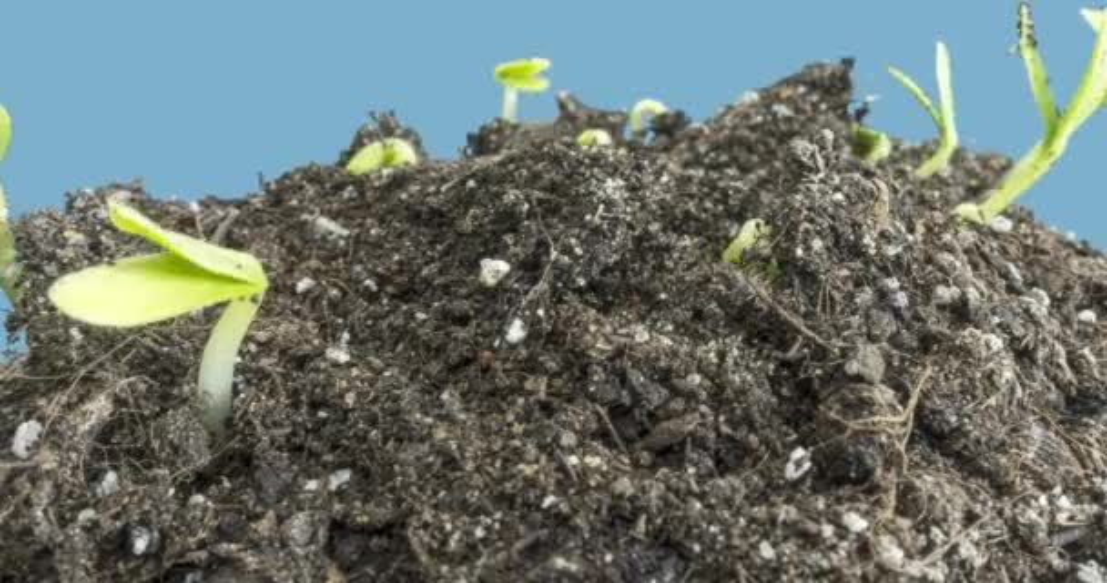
spatial distance the green plant stalk at x=224, y=361 to the pale green leaf at x=142, y=290 (mm) = 25
the pale green leaf at x=142, y=290 size along longest axis (mm) = 20
width of the green plant stalk at x=224, y=361 in scene (mm) = 3
lens-to-green plant stalk at x=224, y=361 distance (mm) = 220
